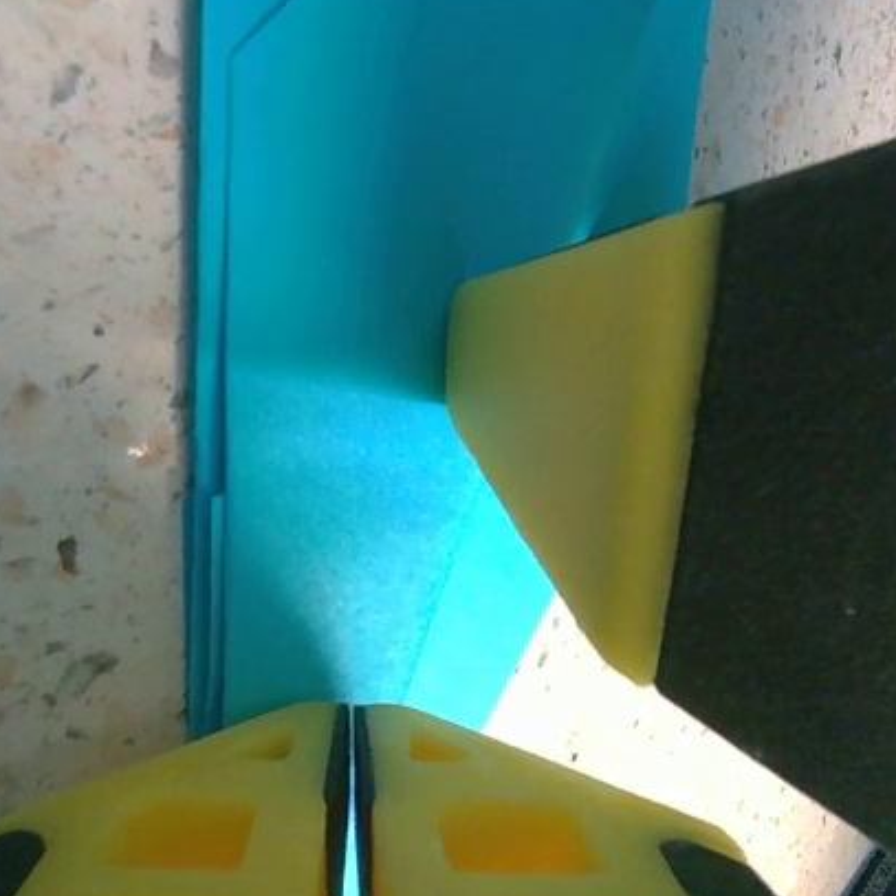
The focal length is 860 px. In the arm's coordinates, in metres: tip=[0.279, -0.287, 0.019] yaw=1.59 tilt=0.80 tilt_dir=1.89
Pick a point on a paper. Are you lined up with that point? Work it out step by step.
Paper: at (428, 232)
Spot straight below the gripper: (304, 714)
Gap right in the picture ~ 0.019 m
Gap up in the picture ~ 0.054 m
Picture right, in the arm's axes = (cos(yaw), sin(yaw)) = (cos(1.59), sin(1.59)) = (-0.019, 1.000)
Picture up, in the arm's axes = (-sin(yaw), cos(yaw)) = (-1.000, -0.019)
Move = gap right * picture right + gap up * picture up = 0.019 * (-0.019, 1.000) + 0.054 * (-1.000, -0.019) = (-0.054, 0.018) m
New position = tip + move = (0.279, -0.287) + (-0.054, 0.018) = (0.225, -0.269) m
Distance to move = sqrt((-0.054)**2 + 0.018**2) = 0.057 m
Lined up (within 0.02 m)? 0.057 >= 0.02, so no
